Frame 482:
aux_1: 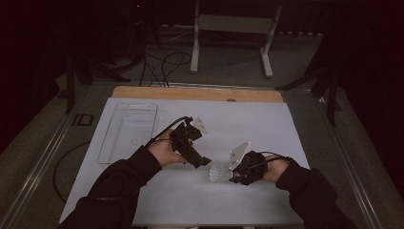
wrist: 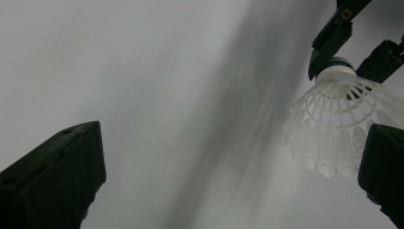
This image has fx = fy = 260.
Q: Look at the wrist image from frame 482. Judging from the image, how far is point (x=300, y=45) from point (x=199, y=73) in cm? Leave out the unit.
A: 11.4
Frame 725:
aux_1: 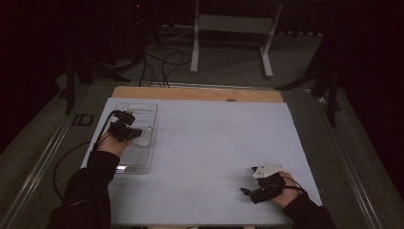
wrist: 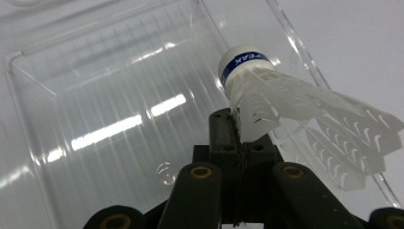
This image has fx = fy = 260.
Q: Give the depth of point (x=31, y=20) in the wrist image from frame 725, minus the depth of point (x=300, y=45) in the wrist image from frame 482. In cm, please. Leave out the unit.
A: -8.0
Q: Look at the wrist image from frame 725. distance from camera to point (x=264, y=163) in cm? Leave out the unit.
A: 8.1
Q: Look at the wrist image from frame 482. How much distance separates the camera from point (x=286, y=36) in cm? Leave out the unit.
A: 28.0
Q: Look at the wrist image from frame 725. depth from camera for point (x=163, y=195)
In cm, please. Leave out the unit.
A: 16.5
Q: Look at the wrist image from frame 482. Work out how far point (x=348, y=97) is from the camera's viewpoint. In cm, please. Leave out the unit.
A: 16.8
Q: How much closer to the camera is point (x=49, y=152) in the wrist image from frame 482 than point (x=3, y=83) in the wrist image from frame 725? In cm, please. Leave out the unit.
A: 11.7
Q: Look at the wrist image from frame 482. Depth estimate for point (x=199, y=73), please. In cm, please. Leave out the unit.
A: 25.8
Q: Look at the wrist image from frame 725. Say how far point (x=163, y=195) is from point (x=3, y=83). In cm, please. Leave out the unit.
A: 13.8
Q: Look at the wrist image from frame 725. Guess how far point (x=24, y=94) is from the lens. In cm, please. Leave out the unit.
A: 18.2
